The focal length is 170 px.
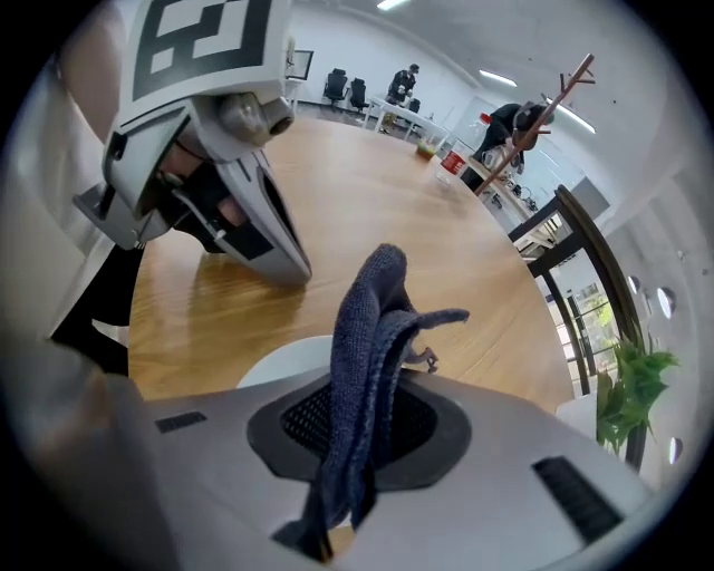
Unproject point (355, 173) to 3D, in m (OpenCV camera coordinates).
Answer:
(-0.009, -0.201, 0.274)

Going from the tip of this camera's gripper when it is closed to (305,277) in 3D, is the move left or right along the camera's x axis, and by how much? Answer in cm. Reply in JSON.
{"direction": "left", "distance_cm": 3.7}

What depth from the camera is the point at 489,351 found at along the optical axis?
18.4 cm

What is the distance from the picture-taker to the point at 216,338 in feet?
0.34

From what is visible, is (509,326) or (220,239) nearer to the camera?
(220,239)

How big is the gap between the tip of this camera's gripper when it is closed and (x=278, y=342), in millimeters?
59

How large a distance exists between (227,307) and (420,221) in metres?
0.28

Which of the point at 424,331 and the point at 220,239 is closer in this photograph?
the point at 220,239

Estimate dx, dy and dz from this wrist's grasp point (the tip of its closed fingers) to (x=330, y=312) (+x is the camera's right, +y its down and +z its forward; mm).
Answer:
(-19, -28, 39)

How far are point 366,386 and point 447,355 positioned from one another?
0.430 ft

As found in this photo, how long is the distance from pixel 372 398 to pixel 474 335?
0.602ft

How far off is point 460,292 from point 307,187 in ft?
0.85

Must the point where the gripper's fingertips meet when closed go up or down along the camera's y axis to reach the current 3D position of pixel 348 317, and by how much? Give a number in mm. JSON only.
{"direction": "up", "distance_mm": 37}

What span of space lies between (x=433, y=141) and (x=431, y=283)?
561 millimetres

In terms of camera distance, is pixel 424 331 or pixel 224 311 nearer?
pixel 224 311

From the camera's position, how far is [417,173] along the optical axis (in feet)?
1.24

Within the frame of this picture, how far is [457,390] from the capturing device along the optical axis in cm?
6.5

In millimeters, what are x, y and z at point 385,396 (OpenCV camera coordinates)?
(13, 57, 76)

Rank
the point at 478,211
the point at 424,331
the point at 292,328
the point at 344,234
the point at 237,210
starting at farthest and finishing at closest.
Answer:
the point at 478,211 → the point at 344,234 → the point at 424,331 → the point at 292,328 → the point at 237,210

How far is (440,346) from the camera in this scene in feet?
0.54

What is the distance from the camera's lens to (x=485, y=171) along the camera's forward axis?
1.19m

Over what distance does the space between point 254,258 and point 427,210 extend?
305 millimetres

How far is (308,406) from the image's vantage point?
0.07m

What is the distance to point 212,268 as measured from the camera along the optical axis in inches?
4.95

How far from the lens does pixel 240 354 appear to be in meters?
0.11

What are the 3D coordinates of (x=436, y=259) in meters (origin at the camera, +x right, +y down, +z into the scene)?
(0.110, -0.036, 0.230)

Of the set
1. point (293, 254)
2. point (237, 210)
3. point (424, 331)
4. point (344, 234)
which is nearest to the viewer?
point (237, 210)
